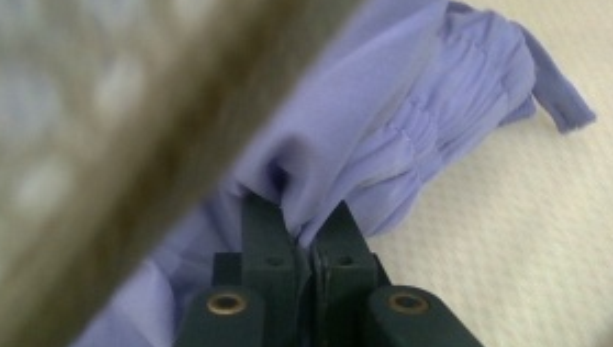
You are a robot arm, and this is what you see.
(1) Please report the distance between the lens and the point at (352,343). Answer in a sentence.
Solution: I'd say 7.7 cm.
(2) Please report the distance between the lens and the point at (473,64). Answer in a sentence.
Solution: I'd say 12.8 cm.
(3) Please report the distance between the lens and the point at (321,137). Answer in a sentence.
Solution: I'd say 8.9 cm.
(4) Please report the distance between the lens and the point at (247,334). Answer in a sentence.
Solution: I'd say 6.0 cm.
(5) How far is the point at (473,64) from the point at (247,334)? Tell me briefly.
Solution: Straight line: 9.7 cm.
